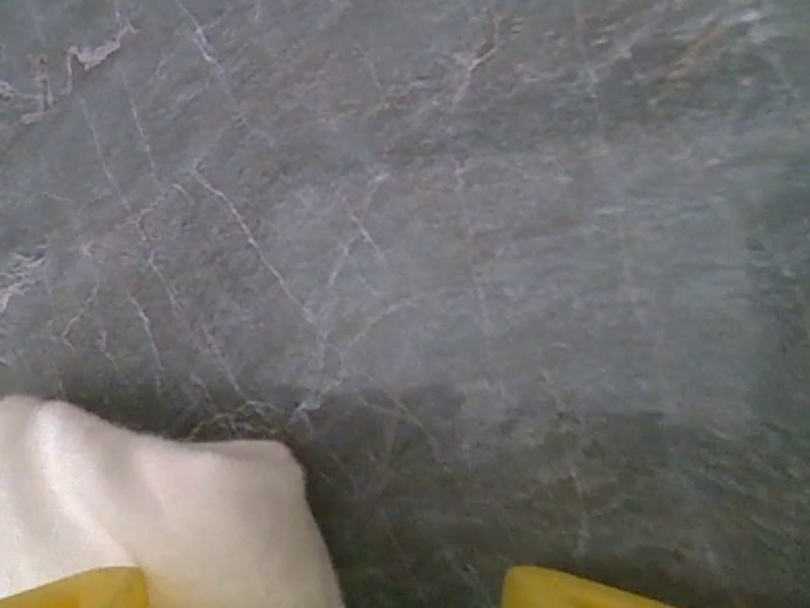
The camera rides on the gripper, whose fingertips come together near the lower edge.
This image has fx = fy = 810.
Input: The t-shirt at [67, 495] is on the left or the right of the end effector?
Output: Left, as far as I can tell.
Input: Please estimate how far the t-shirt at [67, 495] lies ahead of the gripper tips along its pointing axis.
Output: 1.7 centimetres in the pointing direction.
